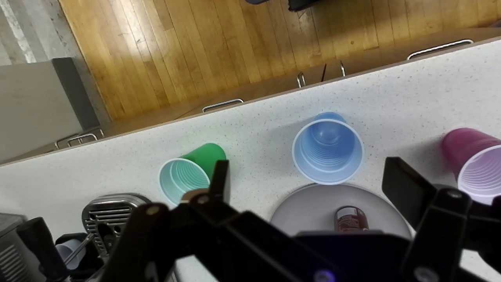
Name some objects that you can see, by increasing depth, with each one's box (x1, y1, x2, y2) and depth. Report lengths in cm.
1. magenta plastic cup: [442, 128, 501, 204], 33.3 cm
2. blue plastic cup: [292, 112, 364, 185], 47.0 cm
3. dark red can: [334, 206, 369, 232], 47.9 cm
4. blue plastic cup: [159, 158, 209, 205], 50.2 cm
5. gray plate: [270, 184, 411, 239], 53.7 cm
6. green plastic cup: [159, 143, 226, 205], 53.8 cm

